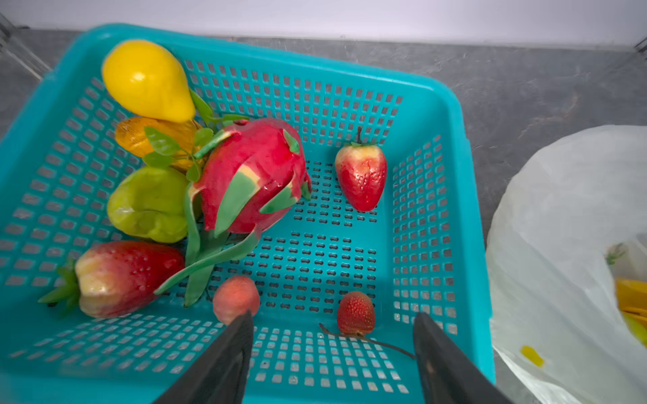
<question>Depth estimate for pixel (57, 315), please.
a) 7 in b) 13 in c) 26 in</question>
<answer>a</answer>
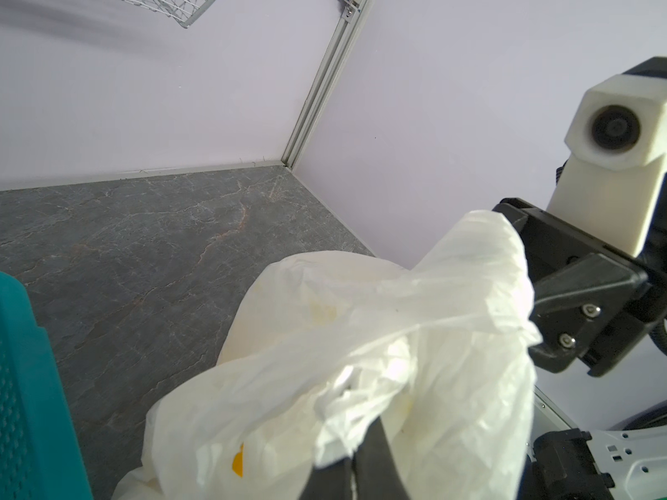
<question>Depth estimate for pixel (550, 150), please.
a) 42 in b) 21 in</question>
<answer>b</answer>
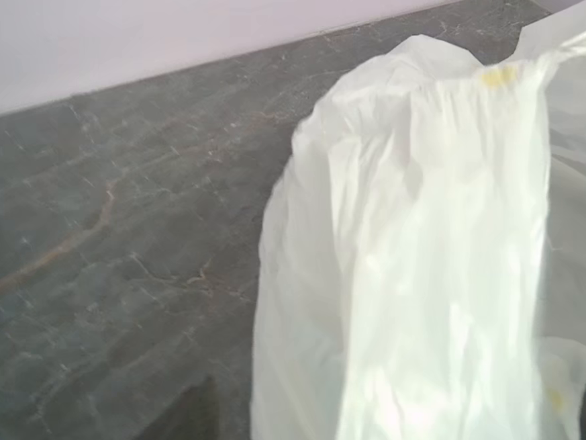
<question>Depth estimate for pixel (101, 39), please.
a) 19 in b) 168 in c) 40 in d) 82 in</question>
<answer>a</answer>
